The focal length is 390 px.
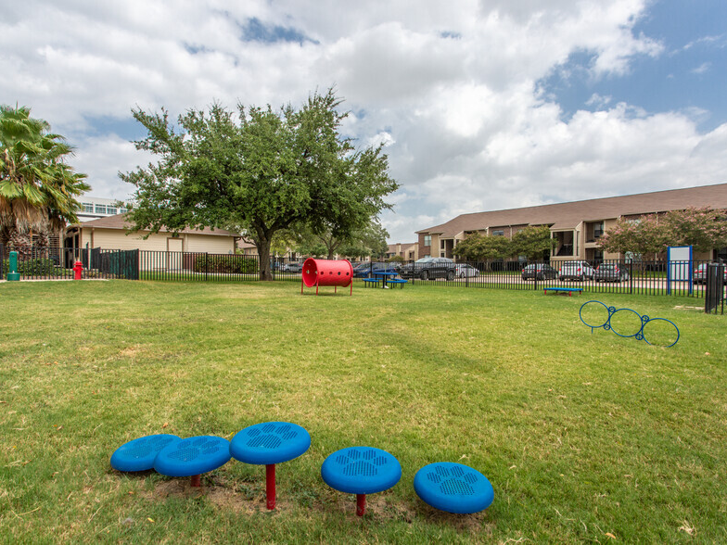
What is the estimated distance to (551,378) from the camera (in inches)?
180

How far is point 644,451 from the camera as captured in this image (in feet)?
9.62

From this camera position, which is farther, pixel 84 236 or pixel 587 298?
pixel 84 236

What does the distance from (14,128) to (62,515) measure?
2326cm

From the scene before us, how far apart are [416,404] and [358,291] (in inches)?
524

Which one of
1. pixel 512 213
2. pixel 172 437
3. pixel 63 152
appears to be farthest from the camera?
pixel 512 213

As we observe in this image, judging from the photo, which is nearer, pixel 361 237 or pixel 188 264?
pixel 361 237

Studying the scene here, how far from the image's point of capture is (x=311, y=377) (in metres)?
4.49

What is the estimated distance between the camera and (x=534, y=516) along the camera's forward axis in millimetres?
2209

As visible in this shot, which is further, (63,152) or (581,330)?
(63,152)

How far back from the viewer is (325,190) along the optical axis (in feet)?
65.5

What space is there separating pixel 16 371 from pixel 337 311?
6499 mm

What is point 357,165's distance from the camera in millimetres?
21963

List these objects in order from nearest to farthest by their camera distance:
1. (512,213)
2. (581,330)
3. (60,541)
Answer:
(60,541), (581,330), (512,213)

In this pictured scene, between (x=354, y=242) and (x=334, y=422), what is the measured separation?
74.9ft

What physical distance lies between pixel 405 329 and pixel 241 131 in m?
16.6

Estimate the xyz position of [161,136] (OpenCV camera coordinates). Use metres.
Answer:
(-10.66, -7.17, 20.10)

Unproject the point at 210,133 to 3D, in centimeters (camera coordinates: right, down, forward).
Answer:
(-794, -721, 1985)

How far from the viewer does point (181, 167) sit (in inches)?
739

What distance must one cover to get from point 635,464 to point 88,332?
7.79 metres

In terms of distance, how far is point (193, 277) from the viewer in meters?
23.1

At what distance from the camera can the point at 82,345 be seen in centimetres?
575

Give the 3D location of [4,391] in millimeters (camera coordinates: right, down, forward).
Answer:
(-3639, 1204, 3821)
